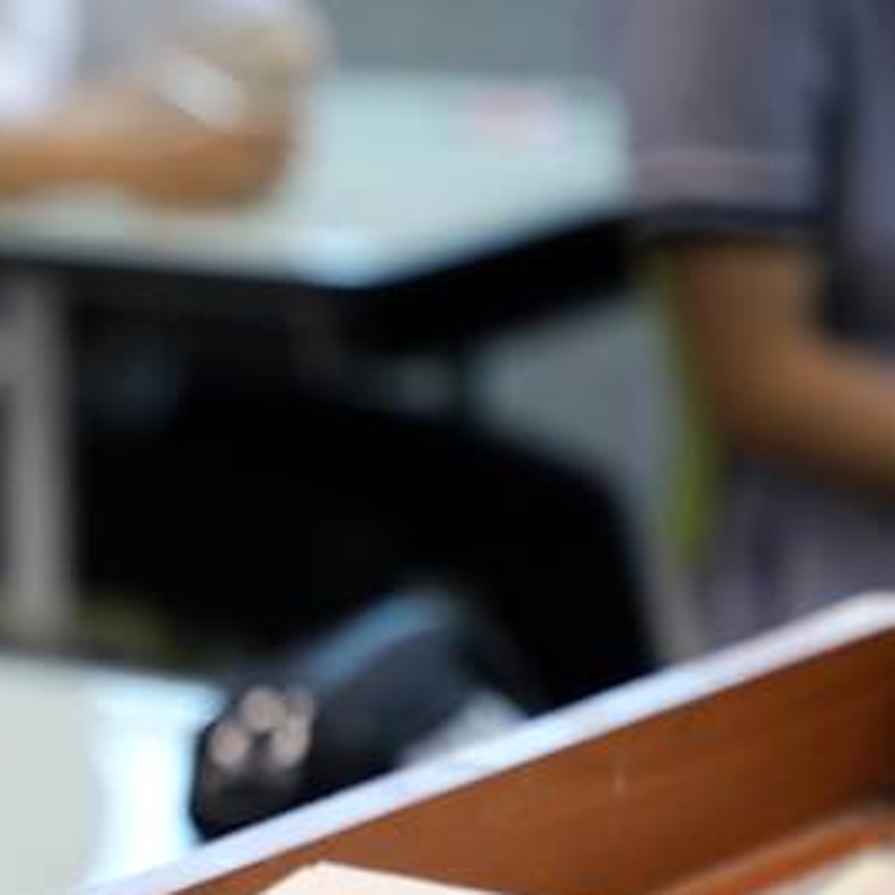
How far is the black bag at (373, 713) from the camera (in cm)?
317.5
